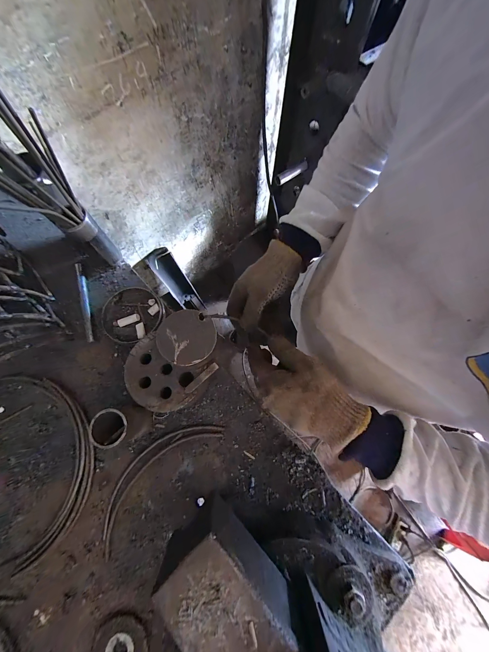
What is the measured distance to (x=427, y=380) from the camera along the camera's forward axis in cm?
21.2

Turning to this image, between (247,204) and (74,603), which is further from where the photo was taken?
(247,204)

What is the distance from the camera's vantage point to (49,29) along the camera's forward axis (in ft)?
1.292

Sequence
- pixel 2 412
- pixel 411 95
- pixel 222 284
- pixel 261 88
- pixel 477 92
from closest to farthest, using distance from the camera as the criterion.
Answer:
pixel 477 92
pixel 411 95
pixel 2 412
pixel 261 88
pixel 222 284

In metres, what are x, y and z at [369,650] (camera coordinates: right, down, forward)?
(0.113, 0.293, 0.211)

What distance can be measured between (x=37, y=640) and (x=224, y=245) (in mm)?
1289

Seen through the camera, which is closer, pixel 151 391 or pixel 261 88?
pixel 151 391

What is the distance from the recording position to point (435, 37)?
146mm

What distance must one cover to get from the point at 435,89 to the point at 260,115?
0.882m

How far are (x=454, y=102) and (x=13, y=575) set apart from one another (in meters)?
0.601

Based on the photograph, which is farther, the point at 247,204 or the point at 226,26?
the point at 247,204

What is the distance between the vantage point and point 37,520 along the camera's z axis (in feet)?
0.977

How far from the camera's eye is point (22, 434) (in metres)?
0.324

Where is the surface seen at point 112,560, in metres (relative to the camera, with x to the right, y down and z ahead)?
(-0.162, 0.288, 0.287)

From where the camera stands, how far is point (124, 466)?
31.5 centimetres

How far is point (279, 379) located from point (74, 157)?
2.219 feet

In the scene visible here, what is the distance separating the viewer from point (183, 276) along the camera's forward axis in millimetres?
1069

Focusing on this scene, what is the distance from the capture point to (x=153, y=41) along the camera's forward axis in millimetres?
492

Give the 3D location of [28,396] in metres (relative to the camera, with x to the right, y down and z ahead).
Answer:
(-0.312, 0.101, 0.338)

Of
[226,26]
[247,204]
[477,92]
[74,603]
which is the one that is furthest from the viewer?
[247,204]

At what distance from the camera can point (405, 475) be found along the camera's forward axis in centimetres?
22.2

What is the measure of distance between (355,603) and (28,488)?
40.1 cm

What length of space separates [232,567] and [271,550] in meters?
0.091
